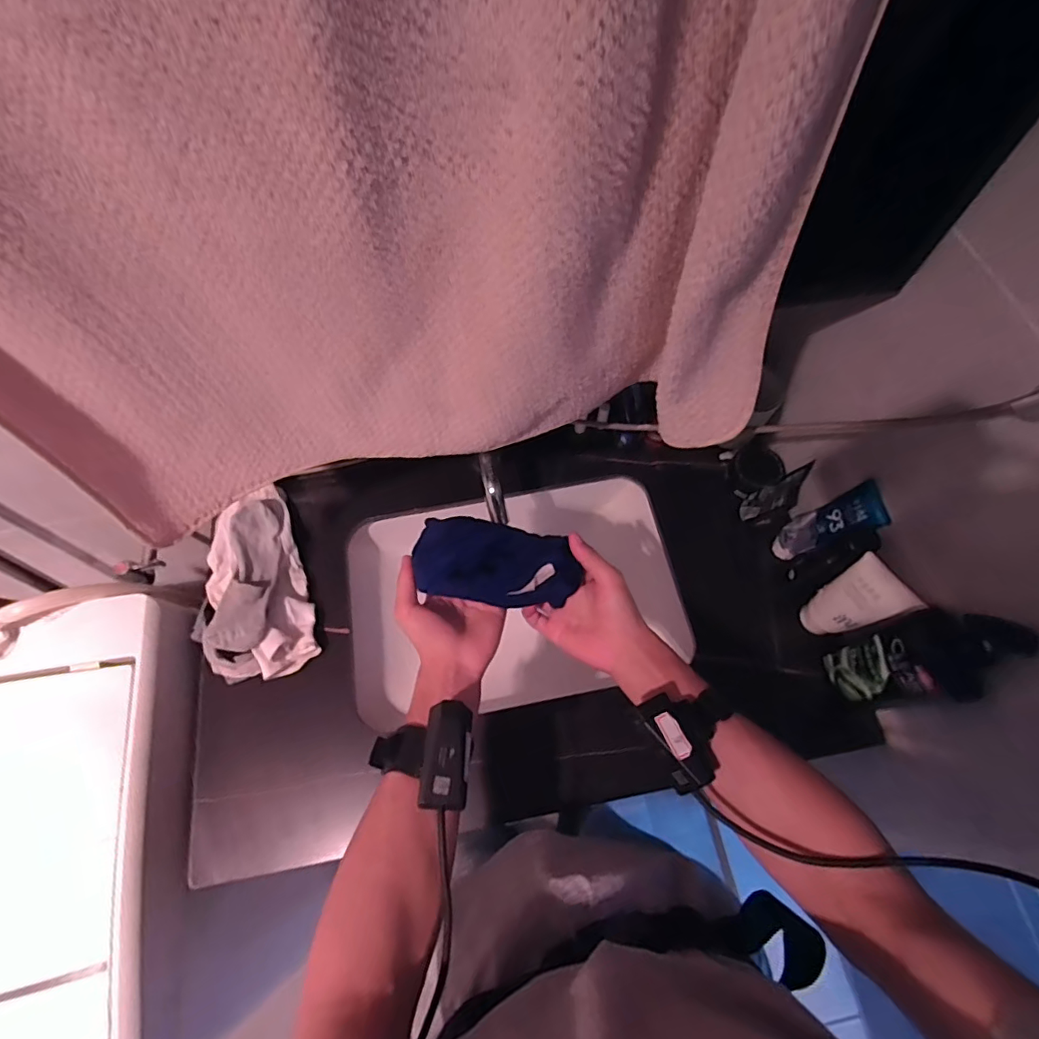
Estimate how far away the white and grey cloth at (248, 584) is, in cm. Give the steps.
Endpoints: (234, 502), (279, 678)
True size ≈ 22.9 cm
Size in the image = √((279 - 234)² + (678 - 502)²) = 182 px
Focal length ≈ 510 px
Depth = focal length · true size / size in the image = 510 · 22.9 / 182 = 64.2 cm
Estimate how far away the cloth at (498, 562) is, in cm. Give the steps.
Endpoints: (412, 549), (584, 580)
True size ≈ 16.8 cm
Size in the image = √((584 - 412)² + (580 - 549)²) = 175 px
Depth = focal length · true size / size in the image = 510 · 16.8 / 175 = 49.0 cm
